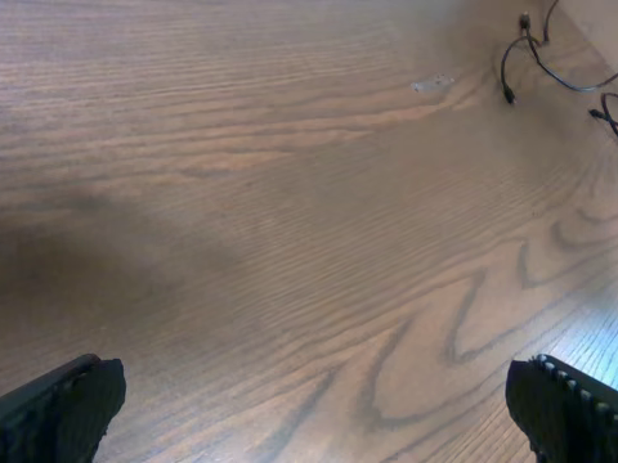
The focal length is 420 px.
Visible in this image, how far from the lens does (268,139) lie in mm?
384

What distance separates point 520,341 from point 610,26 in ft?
2.334

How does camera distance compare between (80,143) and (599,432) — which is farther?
(80,143)

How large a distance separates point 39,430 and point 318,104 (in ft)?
1.307

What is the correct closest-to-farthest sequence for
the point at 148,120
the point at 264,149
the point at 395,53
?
the point at 148,120 < the point at 264,149 < the point at 395,53

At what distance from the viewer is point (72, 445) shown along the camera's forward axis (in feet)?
0.265

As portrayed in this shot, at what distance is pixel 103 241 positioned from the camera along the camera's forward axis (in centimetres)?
29.1

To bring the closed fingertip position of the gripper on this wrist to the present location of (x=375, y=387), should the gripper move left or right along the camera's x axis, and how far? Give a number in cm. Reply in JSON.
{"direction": "right", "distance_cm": 5.0}

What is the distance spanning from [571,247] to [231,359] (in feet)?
1.391

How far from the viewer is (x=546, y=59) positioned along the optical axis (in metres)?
0.682

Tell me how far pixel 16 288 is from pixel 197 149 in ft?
0.536

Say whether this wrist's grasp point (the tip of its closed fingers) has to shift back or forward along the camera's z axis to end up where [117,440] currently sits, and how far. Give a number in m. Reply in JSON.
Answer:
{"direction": "forward", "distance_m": 0.150}

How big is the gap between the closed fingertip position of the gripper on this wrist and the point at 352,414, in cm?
23.4

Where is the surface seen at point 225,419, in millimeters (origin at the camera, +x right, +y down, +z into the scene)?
(-54, 122, 271)

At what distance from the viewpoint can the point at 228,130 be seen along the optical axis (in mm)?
371

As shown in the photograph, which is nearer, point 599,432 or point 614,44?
point 599,432

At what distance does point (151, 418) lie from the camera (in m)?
0.256

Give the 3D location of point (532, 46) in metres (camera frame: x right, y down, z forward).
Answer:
(0.372, -0.308, 0.684)

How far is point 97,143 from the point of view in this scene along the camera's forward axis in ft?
1.046

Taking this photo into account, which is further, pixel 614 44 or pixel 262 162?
pixel 614 44

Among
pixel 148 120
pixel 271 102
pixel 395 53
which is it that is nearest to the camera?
pixel 148 120

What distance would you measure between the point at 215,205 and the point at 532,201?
0.381 metres

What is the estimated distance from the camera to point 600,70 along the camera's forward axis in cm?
75.1

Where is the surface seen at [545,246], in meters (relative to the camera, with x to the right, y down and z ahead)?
(0.271, 0.017, 0.472)

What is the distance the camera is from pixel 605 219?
1.787 feet

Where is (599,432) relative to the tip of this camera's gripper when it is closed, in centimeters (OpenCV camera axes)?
(4.6, -0.1, -2.9)

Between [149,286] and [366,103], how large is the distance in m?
0.300
